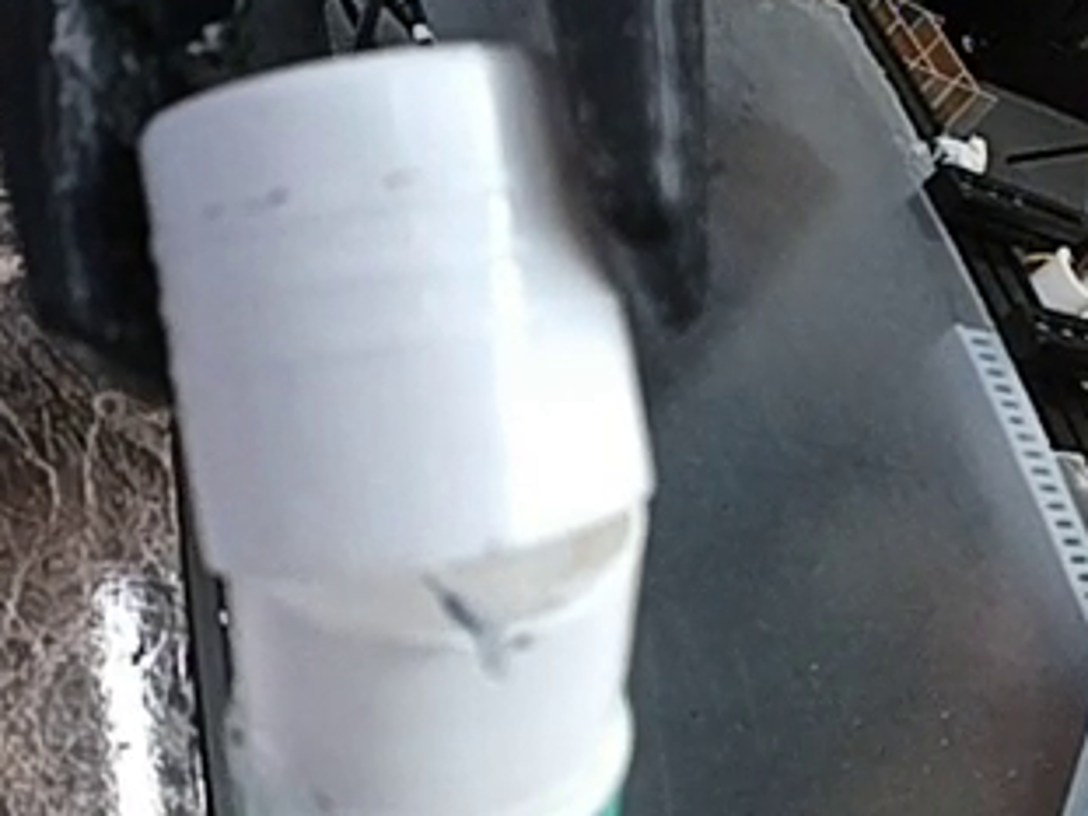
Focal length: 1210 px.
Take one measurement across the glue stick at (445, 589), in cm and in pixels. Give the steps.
True span ≈ 2.0 cm
Edges: (233, 618), (638, 563)
Apparent span = sqrt((638 - 233)^2 + (618 - 563)^2) = 409 px
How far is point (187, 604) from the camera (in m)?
0.337
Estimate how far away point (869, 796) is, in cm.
39.8
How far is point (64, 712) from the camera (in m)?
0.300
